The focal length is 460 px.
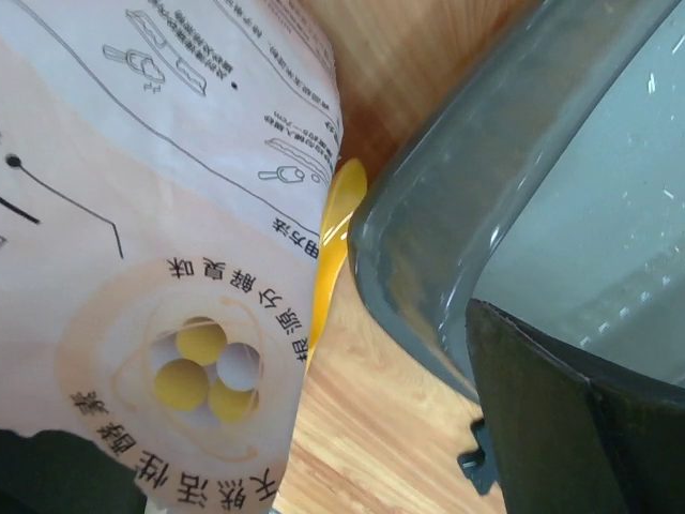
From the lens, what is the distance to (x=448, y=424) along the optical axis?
15.24 inches

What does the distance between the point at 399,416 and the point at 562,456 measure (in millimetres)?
303

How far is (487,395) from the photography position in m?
0.126

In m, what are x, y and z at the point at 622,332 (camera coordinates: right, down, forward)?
(0.208, 0.056, 0.344)

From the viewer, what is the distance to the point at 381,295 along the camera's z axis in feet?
0.736

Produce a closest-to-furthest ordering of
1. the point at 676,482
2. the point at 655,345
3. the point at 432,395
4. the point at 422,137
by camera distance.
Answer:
the point at 676,482
the point at 422,137
the point at 655,345
the point at 432,395

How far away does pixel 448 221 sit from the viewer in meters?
0.187

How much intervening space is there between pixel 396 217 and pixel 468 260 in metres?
0.044

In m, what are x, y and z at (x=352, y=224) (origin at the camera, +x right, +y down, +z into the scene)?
(0.005, -0.016, 0.223)

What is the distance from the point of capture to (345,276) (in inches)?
12.12

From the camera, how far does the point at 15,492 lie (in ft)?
0.211

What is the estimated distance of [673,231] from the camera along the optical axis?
32.4cm

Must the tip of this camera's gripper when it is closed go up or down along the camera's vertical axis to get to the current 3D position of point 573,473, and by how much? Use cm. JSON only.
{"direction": "down", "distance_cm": 2.1}

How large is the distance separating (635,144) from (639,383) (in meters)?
0.264

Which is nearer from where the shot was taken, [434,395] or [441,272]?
[441,272]

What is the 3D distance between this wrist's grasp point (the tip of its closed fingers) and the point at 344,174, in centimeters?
10.0

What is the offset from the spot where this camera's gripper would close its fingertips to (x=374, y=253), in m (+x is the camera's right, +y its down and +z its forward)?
(0.024, -0.019, 0.070)

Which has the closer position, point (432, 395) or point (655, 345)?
point (655, 345)

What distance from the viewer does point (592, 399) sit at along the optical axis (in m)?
0.076

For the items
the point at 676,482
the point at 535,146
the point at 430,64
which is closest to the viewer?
the point at 676,482

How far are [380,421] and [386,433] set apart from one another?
15mm

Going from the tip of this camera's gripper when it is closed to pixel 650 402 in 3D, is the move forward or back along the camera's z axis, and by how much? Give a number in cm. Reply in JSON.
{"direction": "back", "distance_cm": 8.3}

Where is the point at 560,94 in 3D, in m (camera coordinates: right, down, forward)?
(0.082, -0.061, 0.173)

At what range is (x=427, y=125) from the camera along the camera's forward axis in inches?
7.96

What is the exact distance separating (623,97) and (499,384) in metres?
0.239

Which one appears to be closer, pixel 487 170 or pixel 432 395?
pixel 487 170

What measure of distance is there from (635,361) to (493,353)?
0.875ft
